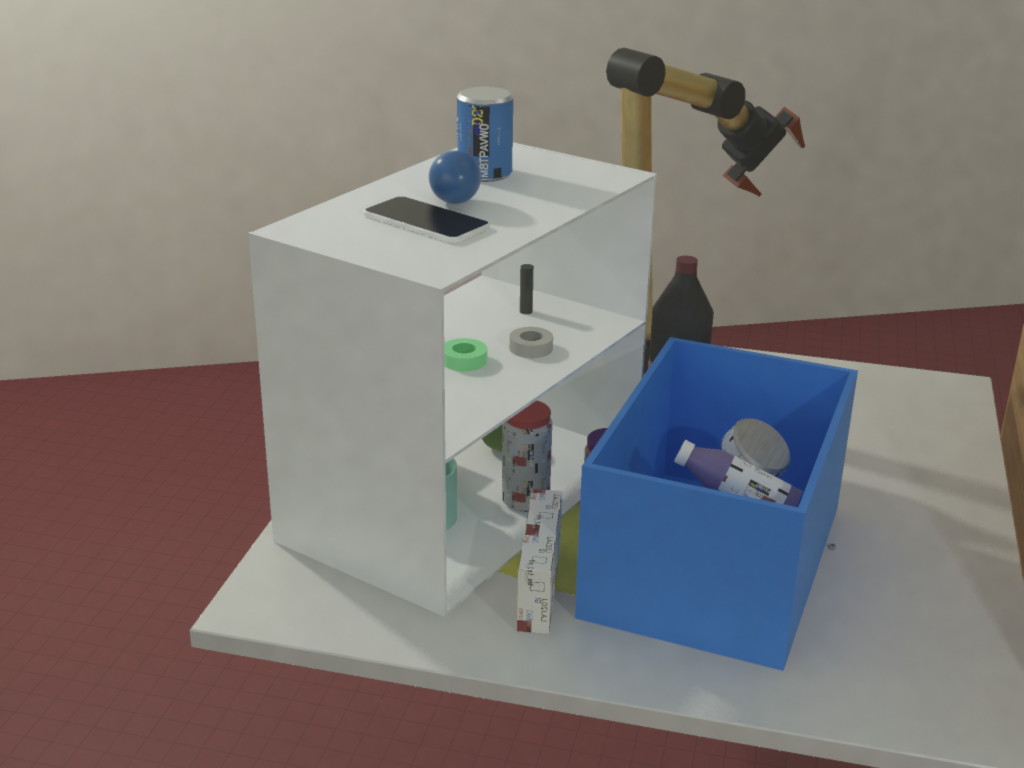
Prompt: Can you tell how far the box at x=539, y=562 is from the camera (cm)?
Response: 160 cm

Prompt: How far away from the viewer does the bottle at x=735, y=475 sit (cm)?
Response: 159 cm

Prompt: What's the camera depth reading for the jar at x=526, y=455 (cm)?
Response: 181 cm

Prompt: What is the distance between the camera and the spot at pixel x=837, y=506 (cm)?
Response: 188 cm

